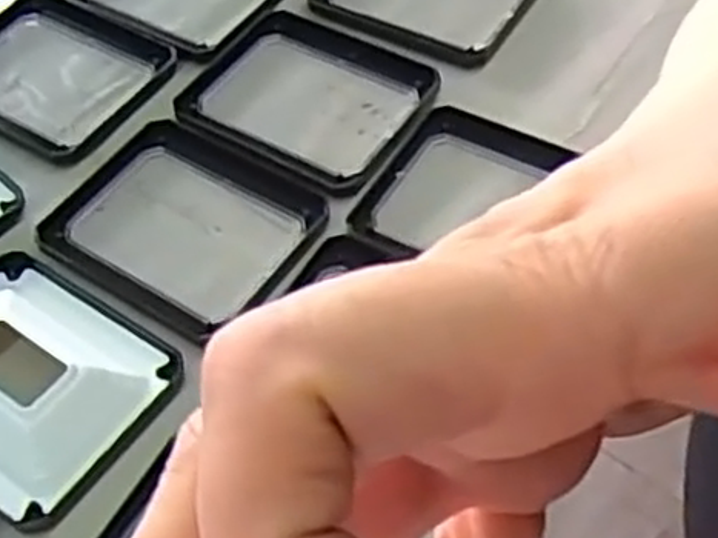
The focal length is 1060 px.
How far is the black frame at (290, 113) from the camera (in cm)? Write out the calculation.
Opposite edges: (219, 59), (398, 145)
Actual span ~ 7.4 cm
Apparent span = sqrt((398 - 219)**2 + (145 - 59)**2) = 199 px
Distance from the camera = focal length * actual span / apparent span = 1060 * 7.4 / 199 = 39.4 cm
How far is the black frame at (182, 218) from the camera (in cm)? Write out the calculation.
Opposite edges: (95, 171), (279, 283)
Actual span ~ 7.2 cm
Apparent span = sqrt((279 - 95)**2 + (283 - 171)**2) = 215 px
Distance from the camera = focal length * actual span / apparent span = 1060 * 7.2 / 215 = 35.5 cm
